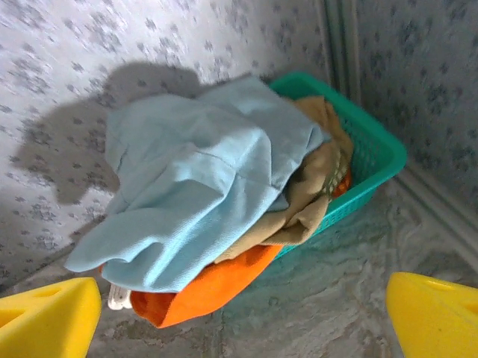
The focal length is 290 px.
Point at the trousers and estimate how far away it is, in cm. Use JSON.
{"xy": [202, 180], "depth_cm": 29.1}
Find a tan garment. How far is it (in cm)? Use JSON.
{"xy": [314, 194], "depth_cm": 33.4}
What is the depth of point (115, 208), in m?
0.33
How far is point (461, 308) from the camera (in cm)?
6.7
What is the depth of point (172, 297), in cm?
29.1
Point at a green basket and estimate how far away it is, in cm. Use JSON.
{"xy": [373, 159], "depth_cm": 36.8}
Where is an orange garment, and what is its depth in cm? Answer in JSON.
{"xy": [210, 286], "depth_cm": 29.1}
